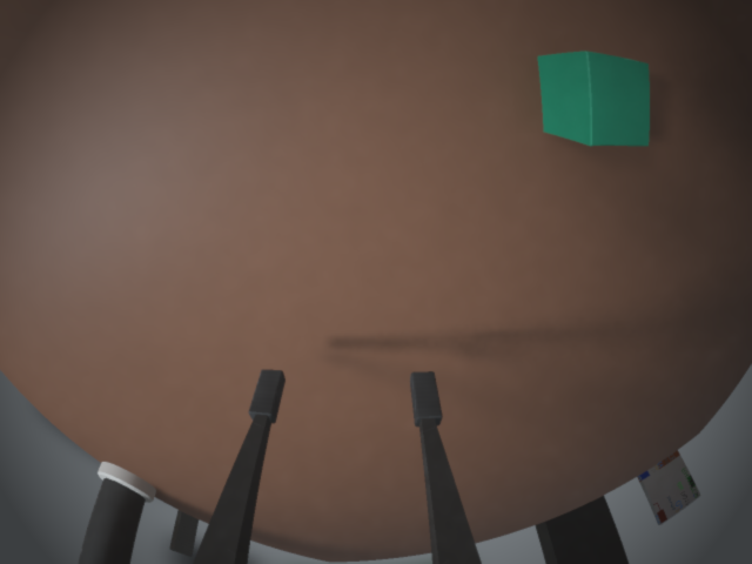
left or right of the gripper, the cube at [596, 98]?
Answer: right
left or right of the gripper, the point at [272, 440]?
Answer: left
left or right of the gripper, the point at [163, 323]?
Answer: left
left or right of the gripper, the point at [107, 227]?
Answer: left
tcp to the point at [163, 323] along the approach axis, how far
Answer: 0.7 in
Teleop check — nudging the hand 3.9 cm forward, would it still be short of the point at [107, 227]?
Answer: no
